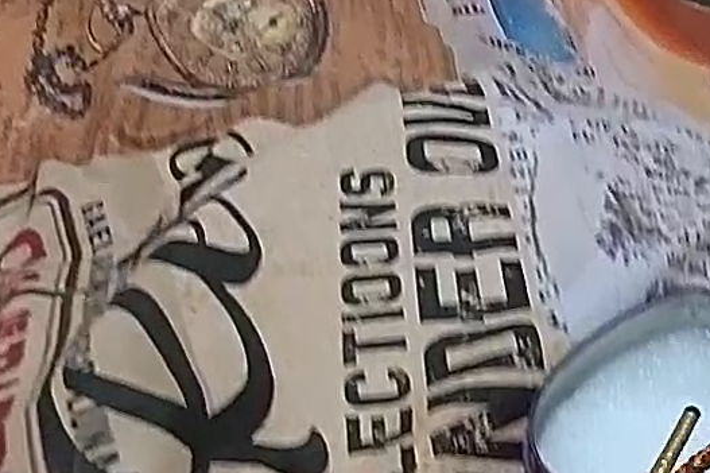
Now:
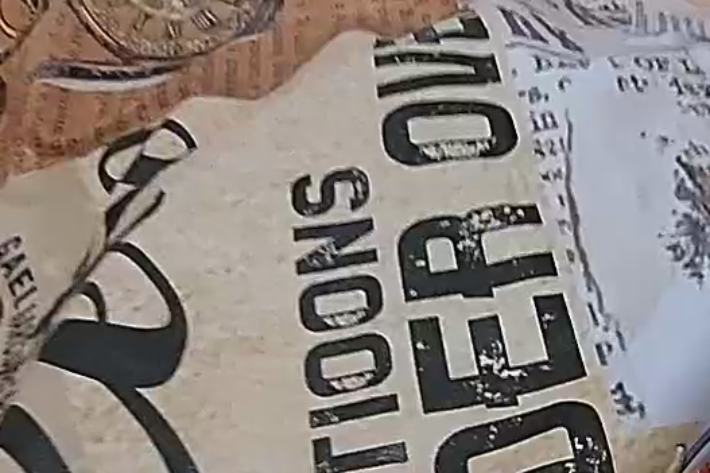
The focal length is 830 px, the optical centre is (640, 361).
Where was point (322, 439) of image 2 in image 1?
[349, 331]
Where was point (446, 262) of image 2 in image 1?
[443, 234]
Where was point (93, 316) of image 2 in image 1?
[194, 238]
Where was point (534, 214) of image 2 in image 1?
[505, 212]
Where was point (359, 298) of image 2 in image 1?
[382, 249]
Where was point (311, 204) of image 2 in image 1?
[353, 188]
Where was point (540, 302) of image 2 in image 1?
[505, 264]
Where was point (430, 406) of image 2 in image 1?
[424, 318]
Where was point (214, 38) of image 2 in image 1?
[264, 78]
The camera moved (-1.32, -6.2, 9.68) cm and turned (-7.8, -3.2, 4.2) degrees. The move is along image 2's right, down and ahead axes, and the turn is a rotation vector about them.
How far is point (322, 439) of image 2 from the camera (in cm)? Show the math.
Match in image 1: (349, 331)
Lens distortion: too large to triangulate
Depth by eye ~ 19.1 cm
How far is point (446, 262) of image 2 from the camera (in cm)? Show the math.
Match in image 1: (443, 234)
Lens distortion: small
Without the rotation = (443, 234) rotated by (7.8, 3.2, -4.2) degrees = (473, 131)
Parallax in y = 131 - 262 = -131 px
Pixels from centre = 131 - 361 = -230 px
Depth = (focal length * move down - pixels from centre * move ahead) / parallax = (830 * (-6.2) - (-230) * 9.68) / (-131) = (-5146 - (-2226.4)) / (-131) = -2919.6 / (-131) = 22.3 cm
